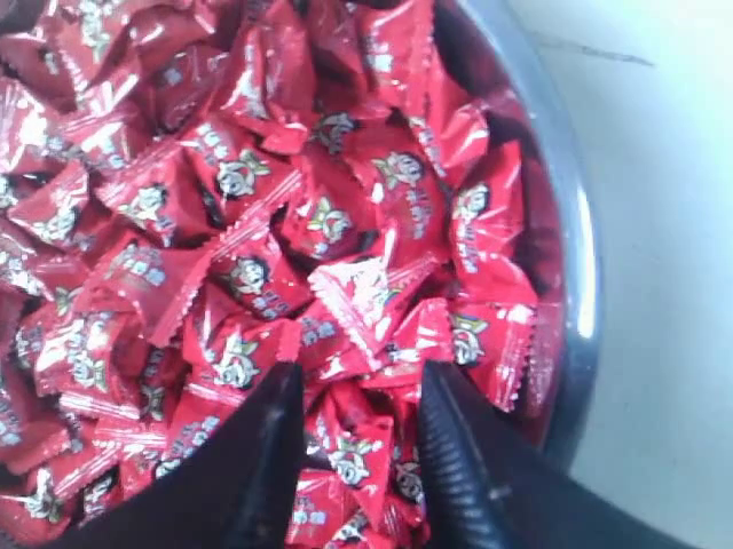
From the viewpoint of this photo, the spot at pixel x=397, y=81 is 6.0 inches away.
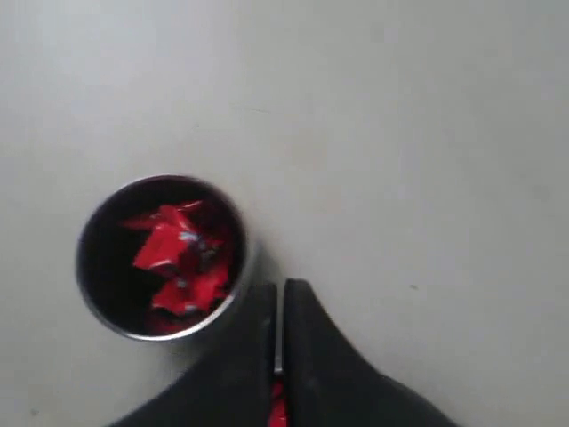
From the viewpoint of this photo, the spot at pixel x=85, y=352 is 9.5 inches away.
